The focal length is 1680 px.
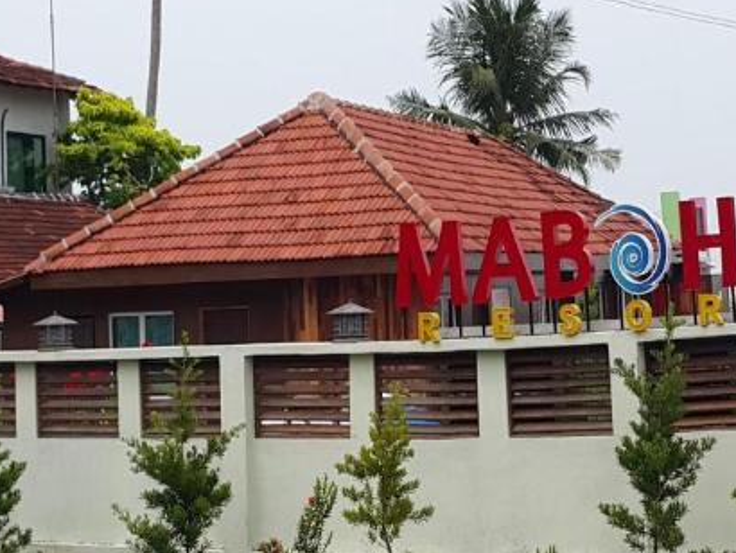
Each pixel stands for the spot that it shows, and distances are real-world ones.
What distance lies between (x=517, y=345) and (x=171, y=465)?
265cm

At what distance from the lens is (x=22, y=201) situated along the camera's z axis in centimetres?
3381

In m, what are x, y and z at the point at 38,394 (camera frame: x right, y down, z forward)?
(-2.76, 1.00, 14.70)

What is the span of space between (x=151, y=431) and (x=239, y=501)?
1.00 metres

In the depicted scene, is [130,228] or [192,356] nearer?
[192,356]

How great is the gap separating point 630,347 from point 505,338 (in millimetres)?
1047

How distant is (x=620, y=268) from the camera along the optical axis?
41.0ft

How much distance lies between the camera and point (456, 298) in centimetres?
1407

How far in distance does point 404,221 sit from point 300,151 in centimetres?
309

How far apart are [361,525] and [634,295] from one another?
2.69 m

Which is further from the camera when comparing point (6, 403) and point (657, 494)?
point (6, 403)

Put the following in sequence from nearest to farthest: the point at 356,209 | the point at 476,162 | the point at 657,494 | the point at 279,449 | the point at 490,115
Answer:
the point at 657,494 < the point at 279,449 < the point at 356,209 < the point at 476,162 < the point at 490,115

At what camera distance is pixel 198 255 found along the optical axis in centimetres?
1921

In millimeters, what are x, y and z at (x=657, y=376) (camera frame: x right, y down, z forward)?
(1992, 688, 11482)

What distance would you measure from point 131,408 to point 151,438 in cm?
31

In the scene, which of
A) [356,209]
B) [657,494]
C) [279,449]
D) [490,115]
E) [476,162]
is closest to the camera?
[657,494]

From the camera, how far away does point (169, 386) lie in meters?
13.8

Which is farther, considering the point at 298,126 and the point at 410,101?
the point at 410,101

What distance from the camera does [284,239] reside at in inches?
740

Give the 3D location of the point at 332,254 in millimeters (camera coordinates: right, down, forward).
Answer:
(-363, -238, 18132)

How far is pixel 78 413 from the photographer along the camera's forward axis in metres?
14.4

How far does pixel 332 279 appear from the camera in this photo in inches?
747

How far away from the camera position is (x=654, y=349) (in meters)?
11.7
